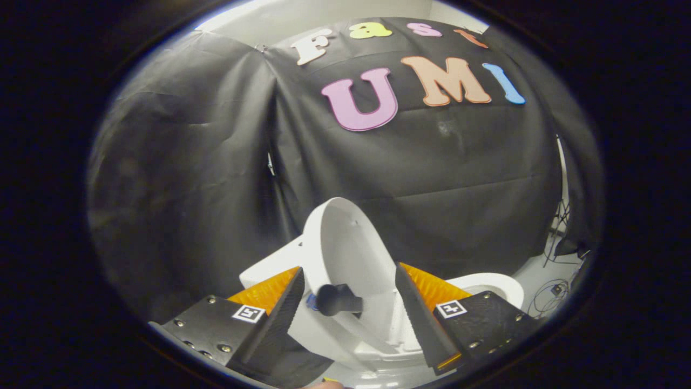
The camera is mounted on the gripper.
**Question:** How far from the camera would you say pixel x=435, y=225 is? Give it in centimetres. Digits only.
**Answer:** 66.7

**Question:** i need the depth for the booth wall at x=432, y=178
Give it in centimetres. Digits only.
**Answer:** 63.2

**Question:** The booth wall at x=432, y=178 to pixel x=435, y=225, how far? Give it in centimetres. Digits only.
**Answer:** 22.2

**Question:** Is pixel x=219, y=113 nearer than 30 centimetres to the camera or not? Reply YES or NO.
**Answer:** NO.

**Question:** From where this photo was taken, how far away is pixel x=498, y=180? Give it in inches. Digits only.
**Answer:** 21.1

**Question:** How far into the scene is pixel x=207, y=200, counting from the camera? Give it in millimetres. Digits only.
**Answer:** 500

